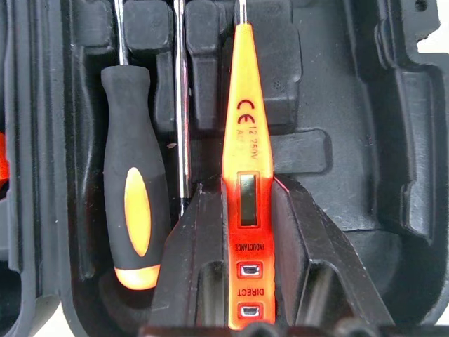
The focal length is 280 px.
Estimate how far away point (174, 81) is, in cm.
10.1
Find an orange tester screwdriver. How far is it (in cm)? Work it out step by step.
Position in the image: (247, 169)
Opposite edges: (222, 164), (272, 164)
Size in pixels = 272 − 222 = 50 px
Physical size ≈ 1.6 cm
Distance = focal length × physical size ÷ size in pixels = 280 × 1.6 ÷ 50 = 9.0 cm
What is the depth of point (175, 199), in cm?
10.4
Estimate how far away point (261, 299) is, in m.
0.091
